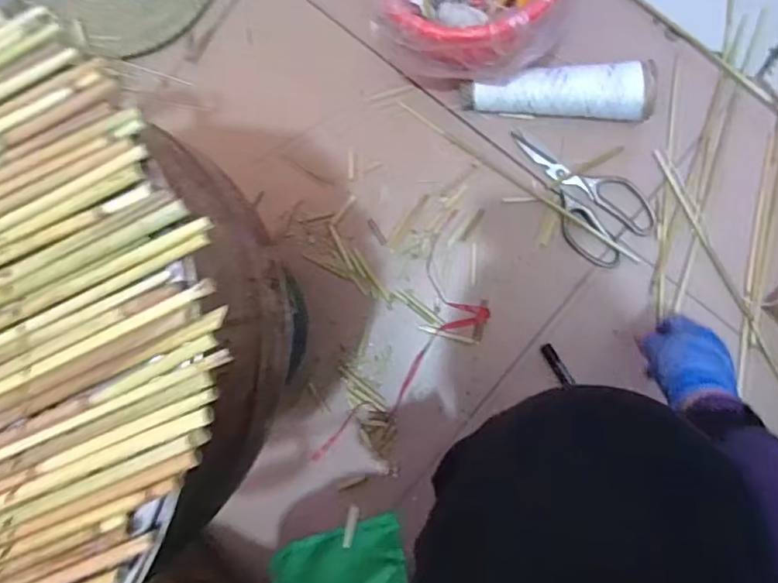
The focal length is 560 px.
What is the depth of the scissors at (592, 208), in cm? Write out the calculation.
Opposite edges: (511, 132), (646, 262)
Physical size across the line of sight ≈ 22.9 cm
Size in pixels = √((646 - 511)² + (262 - 132)²) = 187 px
Distance from the camera = focal length × physical size / size in pixels = 560 × 22.9 / 187 = 68.6 cm
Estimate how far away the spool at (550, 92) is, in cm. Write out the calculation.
Opposite edges: (468, 92), (654, 92)
Physical size across the line of sight ≈ 22.6 cm
Size in pixels = 654 - 468 = 186 px
Distance from the camera = focal length × physical size / size in pixels = 560 × 22.6 / 186 = 68.0 cm
